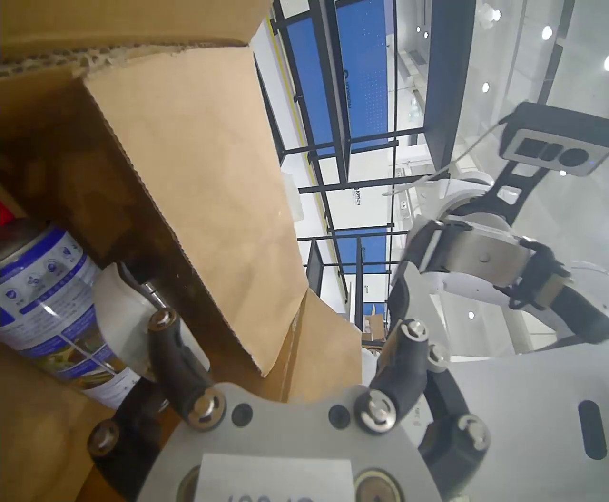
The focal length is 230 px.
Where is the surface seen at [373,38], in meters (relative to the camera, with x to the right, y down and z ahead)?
(0.753, -1.989, 1.959)

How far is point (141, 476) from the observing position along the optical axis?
0.059m

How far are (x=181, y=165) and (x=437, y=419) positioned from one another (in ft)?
0.463

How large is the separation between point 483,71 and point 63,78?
6.202 m

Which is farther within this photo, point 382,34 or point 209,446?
point 382,34

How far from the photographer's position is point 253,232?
6.36 inches

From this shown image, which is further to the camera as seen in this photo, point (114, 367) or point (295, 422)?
point (114, 367)

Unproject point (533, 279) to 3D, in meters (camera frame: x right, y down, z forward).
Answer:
(0.185, 0.018, 0.161)

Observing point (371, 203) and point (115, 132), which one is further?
point (371, 203)

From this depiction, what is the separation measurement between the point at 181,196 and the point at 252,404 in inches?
3.53

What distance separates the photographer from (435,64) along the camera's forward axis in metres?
0.714

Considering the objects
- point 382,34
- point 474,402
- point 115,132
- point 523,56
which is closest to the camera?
point 115,132

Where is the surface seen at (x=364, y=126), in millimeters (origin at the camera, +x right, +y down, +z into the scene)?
(842, -1486, 2575)

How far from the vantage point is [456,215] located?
0.241 m

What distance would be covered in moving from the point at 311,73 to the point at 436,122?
7.072 ft

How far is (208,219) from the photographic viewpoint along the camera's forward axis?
0.397 feet

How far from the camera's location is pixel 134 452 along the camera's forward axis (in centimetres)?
6.4

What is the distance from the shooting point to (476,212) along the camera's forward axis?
0.224 m

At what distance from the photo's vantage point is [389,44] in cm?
203.0

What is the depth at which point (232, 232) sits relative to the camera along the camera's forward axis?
14.0 centimetres

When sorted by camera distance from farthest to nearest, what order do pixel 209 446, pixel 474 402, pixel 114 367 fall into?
pixel 474 402
pixel 114 367
pixel 209 446

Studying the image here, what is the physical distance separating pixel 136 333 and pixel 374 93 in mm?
2963

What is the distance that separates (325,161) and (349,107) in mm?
821
